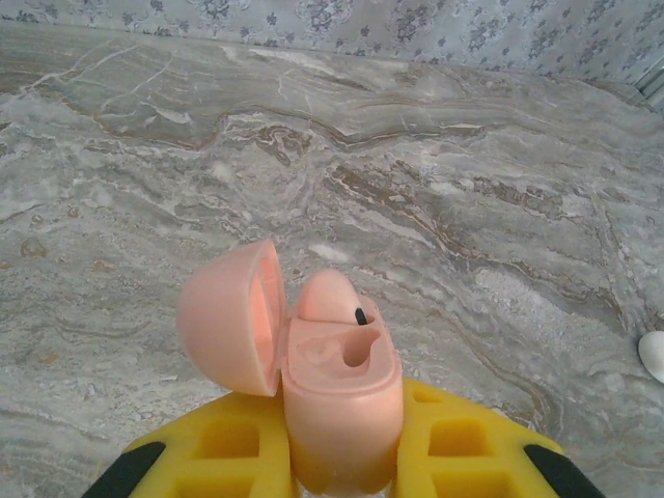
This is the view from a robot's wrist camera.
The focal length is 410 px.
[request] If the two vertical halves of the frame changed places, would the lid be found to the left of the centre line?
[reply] no
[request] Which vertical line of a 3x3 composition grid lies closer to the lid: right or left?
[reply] left
